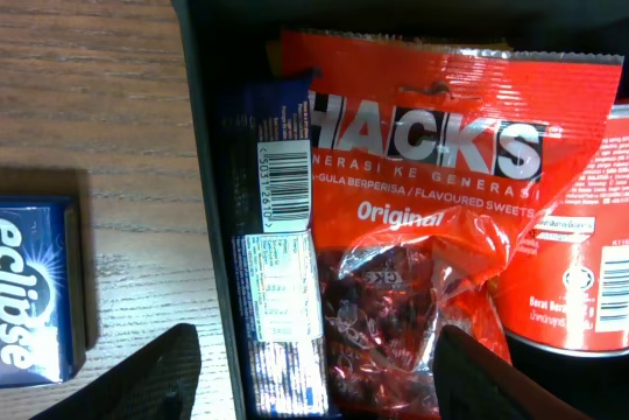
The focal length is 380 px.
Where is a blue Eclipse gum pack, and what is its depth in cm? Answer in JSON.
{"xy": [14, 240], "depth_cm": 14.4}
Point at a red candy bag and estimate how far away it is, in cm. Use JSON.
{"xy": [457, 130], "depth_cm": 13.2}
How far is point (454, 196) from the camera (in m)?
0.131
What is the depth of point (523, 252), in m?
0.157
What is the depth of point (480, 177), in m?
0.130
